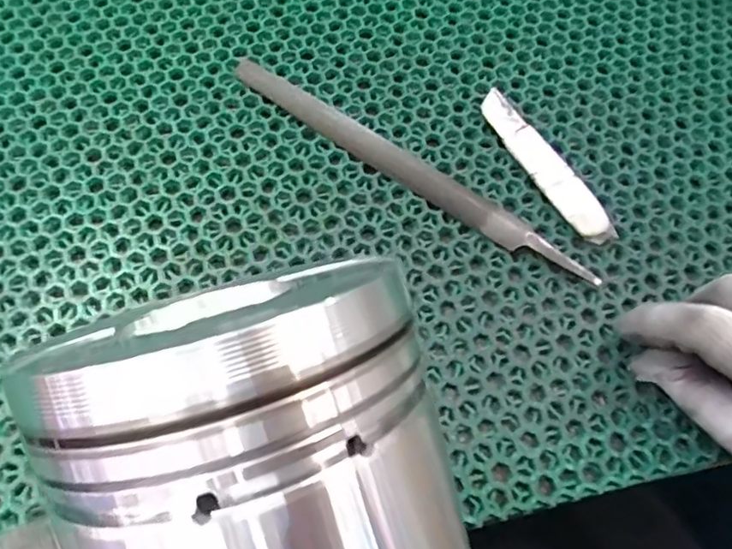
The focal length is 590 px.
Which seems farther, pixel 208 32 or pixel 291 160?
pixel 208 32

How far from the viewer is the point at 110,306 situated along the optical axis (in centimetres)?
29.9

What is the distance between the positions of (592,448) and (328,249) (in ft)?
0.542

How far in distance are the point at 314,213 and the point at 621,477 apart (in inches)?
8.00

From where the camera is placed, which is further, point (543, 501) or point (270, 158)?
point (270, 158)

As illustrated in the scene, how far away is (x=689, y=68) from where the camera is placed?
38.5cm

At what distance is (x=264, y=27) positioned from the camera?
15.13 inches

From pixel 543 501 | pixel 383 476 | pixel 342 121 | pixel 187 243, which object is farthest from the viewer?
pixel 342 121

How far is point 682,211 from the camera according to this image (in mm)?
340

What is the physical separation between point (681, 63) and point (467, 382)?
0.864 feet

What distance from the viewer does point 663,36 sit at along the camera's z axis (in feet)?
1.306

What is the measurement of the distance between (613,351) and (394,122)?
0.179 metres

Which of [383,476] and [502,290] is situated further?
[502,290]

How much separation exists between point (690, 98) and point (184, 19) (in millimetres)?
328

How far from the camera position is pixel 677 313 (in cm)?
26.3

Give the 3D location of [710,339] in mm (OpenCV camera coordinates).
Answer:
(146, 28, 252)

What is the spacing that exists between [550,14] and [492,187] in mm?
149

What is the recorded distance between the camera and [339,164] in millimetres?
341

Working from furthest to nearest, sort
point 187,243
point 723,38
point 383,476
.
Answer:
point 723,38
point 187,243
point 383,476

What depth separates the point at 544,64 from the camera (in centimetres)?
38.0

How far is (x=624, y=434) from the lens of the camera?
28.7cm

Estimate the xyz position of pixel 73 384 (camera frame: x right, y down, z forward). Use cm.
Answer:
(-5.5, 2.1, 10.9)

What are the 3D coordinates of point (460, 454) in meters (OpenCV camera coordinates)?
(0.045, 0.086, 0.280)
